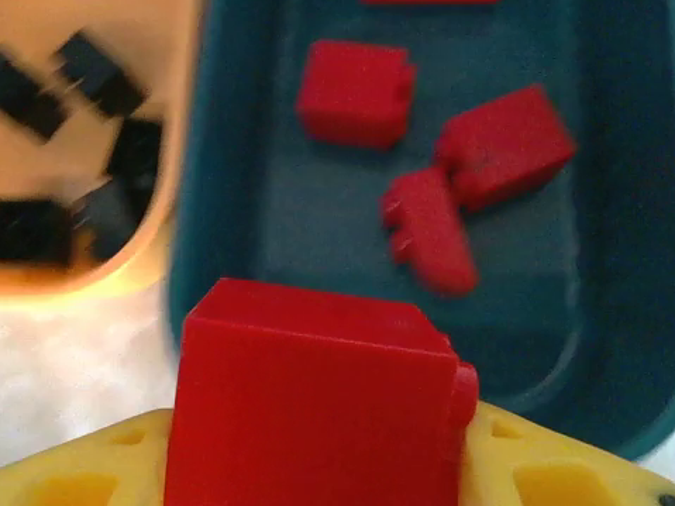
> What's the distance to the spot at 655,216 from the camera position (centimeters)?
Its depth is about 18.8 cm.
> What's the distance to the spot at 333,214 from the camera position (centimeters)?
Its depth is about 24.7 cm.
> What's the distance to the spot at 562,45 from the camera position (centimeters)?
Its depth is about 25.1 cm.
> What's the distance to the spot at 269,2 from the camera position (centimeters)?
Its depth is about 25.4 cm.
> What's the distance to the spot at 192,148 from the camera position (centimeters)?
Its depth is about 18.9 cm.
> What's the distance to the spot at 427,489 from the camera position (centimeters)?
Its depth is about 6.7 cm.
